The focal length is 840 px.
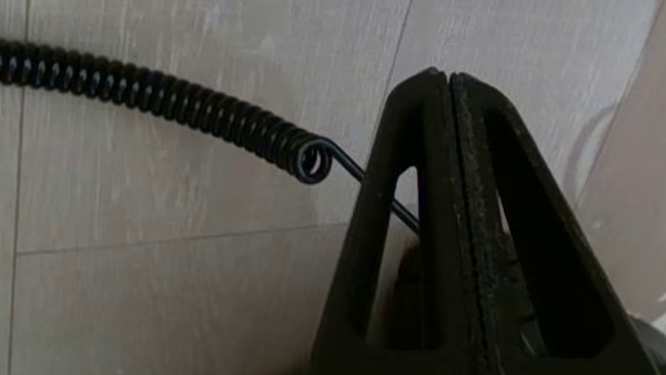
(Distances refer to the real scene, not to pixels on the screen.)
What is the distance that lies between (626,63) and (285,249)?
260 mm

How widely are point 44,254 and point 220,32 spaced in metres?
0.150

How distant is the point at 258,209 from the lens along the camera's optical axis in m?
0.491

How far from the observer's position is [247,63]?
17.03 inches

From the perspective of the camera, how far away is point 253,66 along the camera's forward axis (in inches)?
17.13

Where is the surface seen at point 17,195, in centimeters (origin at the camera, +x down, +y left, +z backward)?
(0.3, 15.6, -42.1)

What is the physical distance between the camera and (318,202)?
1.661 feet

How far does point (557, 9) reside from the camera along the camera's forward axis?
0.499m

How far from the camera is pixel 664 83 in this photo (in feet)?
1.897

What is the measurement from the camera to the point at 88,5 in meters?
0.381

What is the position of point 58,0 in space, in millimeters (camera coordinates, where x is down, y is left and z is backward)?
(-84, 122, -374)

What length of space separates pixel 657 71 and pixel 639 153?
0.232 ft

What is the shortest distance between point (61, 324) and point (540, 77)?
0.323 meters

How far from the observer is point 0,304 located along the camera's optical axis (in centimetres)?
45.3

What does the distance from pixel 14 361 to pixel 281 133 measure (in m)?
0.229

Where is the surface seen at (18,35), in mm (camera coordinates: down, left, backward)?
(-69, 140, -376)

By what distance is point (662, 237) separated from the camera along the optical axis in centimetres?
69.1

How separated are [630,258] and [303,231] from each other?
319mm
